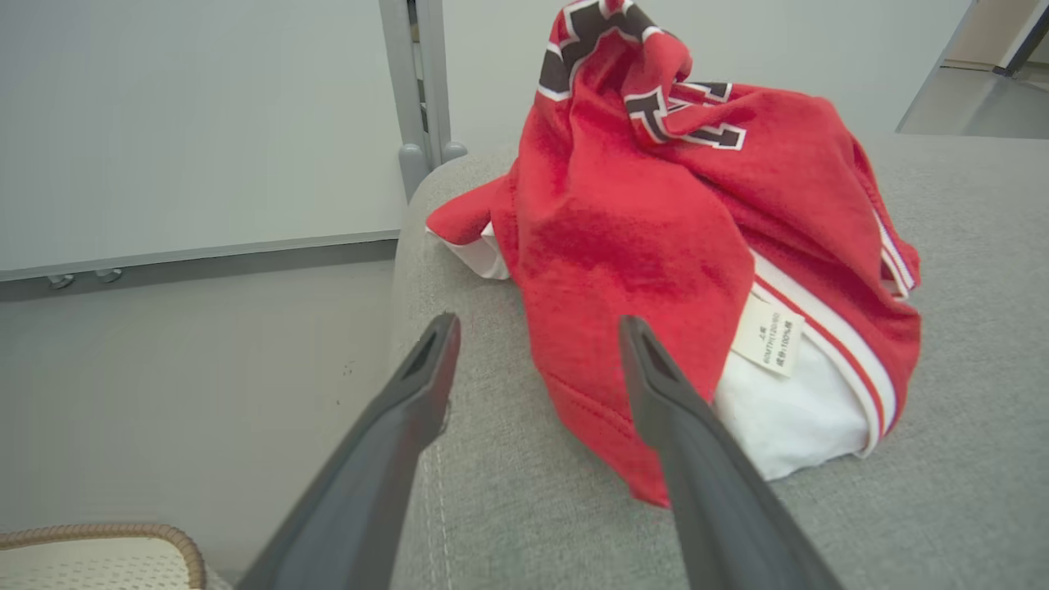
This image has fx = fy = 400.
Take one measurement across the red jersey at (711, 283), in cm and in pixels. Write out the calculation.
Real span ≈ 20.5 cm
Endpoints: (547, 48), (834, 458)
Apparent span = √((834 - 547)² + (458 - 48)²) = 500 px
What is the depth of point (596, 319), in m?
0.144
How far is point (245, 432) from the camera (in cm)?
52.7
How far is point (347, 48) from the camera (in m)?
0.537
